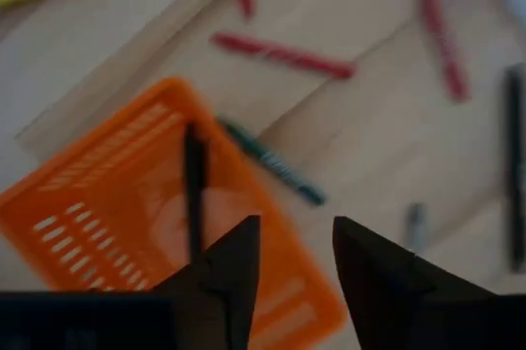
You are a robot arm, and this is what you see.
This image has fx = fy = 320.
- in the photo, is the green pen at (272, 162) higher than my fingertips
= Yes
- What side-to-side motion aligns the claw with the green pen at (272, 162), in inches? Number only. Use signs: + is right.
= -0.4
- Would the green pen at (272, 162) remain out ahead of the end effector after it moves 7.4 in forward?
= No
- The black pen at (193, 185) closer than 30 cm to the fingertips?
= Yes
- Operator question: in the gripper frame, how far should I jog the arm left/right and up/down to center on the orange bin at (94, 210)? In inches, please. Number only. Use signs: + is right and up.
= (-4.8, -1.3)
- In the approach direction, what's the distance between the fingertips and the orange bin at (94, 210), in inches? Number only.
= 3.3
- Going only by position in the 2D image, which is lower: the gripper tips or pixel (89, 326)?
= Pixel (89, 326)
